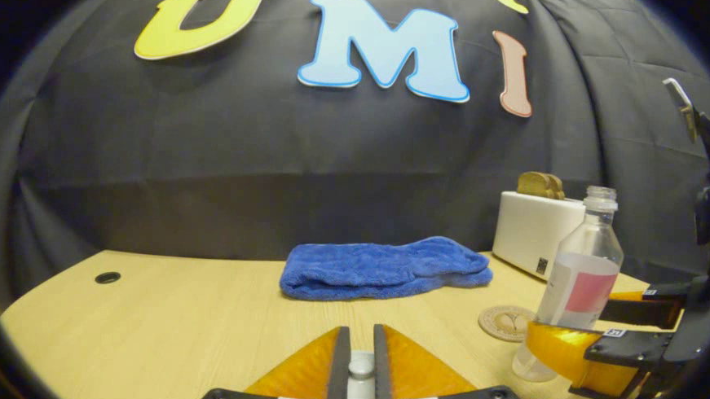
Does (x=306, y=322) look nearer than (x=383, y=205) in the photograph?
Yes

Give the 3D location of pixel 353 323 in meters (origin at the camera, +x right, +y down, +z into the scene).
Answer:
(-0.003, 0.167, 0.277)

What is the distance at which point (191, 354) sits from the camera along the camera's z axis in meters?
0.176

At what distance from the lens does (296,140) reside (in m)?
0.465

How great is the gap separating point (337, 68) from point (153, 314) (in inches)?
22.26

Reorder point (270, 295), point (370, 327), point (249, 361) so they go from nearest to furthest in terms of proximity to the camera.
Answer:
point (249, 361), point (370, 327), point (270, 295)

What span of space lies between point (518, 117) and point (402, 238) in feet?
1.561

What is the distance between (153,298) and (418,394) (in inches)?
15.24

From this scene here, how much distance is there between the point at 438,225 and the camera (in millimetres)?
544

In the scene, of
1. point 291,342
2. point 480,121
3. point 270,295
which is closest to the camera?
point 291,342

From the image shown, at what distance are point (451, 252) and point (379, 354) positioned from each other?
1.376 ft

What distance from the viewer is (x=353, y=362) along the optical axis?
91 mm

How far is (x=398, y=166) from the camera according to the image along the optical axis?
0.508 metres

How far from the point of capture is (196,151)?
0.425m

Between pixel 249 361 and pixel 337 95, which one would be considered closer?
pixel 249 361

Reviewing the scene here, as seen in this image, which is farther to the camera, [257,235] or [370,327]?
[257,235]

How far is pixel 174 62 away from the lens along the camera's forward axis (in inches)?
15.01

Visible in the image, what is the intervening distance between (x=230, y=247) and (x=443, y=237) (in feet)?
1.487

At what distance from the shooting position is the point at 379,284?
356mm

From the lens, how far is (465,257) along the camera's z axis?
44.5 centimetres

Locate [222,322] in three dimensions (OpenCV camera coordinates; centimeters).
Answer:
(-16.3, 16.4, 25.2)

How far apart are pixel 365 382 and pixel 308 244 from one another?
16.88 inches

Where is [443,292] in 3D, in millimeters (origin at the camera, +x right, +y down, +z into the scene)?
(138, 162, 362)
